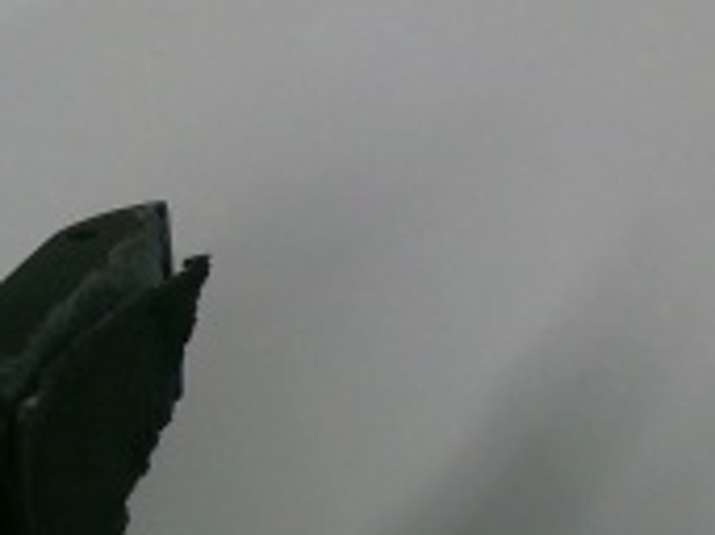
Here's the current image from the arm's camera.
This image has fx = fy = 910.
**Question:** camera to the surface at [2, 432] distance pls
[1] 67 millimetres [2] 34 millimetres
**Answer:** [1]

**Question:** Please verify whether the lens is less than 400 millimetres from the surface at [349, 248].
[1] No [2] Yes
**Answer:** [2]

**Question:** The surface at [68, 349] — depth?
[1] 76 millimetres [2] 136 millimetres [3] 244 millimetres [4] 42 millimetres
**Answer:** [1]

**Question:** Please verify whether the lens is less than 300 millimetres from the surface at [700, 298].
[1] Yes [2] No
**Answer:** [1]

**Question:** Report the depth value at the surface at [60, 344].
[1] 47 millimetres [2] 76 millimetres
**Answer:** [2]

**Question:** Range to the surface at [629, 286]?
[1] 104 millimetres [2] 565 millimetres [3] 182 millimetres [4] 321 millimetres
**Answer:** [3]

